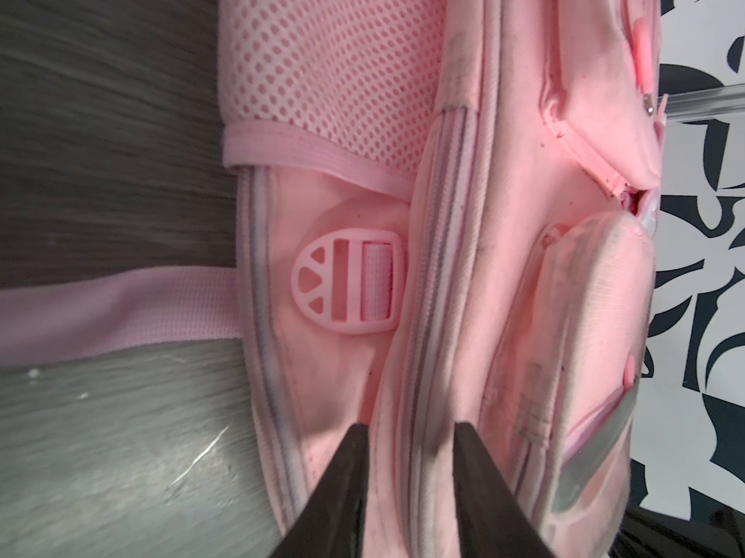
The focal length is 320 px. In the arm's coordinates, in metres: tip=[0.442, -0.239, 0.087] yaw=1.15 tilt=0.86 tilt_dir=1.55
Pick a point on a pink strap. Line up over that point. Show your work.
Pink strap: pixel (147, 306)
Where the gripper would land: (403, 447)
Offset right in the picture: about -0.045 m
Offset up in the picture: about 0.038 m
Picture right, in the arm's axes = (cos(yaw), sin(yaw)) = (cos(1.15), sin(1.15)) = (0.408, 0.913)
Picture up, in the arm's axes = (-sin(yaw), cos(yaw)) = (-0.913, 0.408)
Move = offset right * picture right + offset up * picture up = -0.045 * (0.408, 0.913) + 0.038 * (-0.913, 0.408) = (-0.053, -0.026) m
Target = tip + move = (0.442, -0.239) + (-0.053, -0.026) = (0.389, -0.265) m
Distance to move = sqrt((-0.053)^2 + (-0.026)^2) = 0.059 m
Lined up already (within 0.02 m)? 0.059 >= 0.02, so no
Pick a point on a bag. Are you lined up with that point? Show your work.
Bag: pixel (445, 132)
Where the gripper would land: (403, 447)
Offset right in the picture: about 0.009 m
Offset up in the picture: about 0.084 m
Picture right, in the arm's axes = (cos(yaw), sin(yaw)) = (cos(1.15), sin(1.15)) = (0.408, 0.913)
Picture up, in the arm's axes = (-sin(yaw), cos(yaw)) = (-0.913, 0.408)
Move = offset right * picture right + offset up * picture up = 0.009 * (0.408, 0.913) + 0.084 * (-0.913, 0.408) = (-0.073, 0.042) m
Target = tip + move = (0.442, -0.239) + (-0.073, 0.042) = (0.369, -0.197) m
Distance to move = sqrt((-0.073)^2 + 0.042^2) = 0.084 m
Lined up (within 0.02 m)? 0.084 >= 0.02, so no
